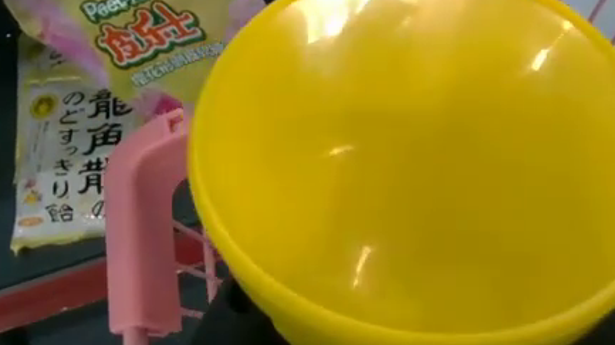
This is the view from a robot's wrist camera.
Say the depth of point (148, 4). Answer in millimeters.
That's 323mm.
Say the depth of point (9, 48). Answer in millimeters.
That's 574mm.
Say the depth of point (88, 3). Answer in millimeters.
That's 330mm.
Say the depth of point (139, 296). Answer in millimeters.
That's 172mm.
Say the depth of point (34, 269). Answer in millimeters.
That's 446mm.
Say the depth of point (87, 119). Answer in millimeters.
That's 470mm.
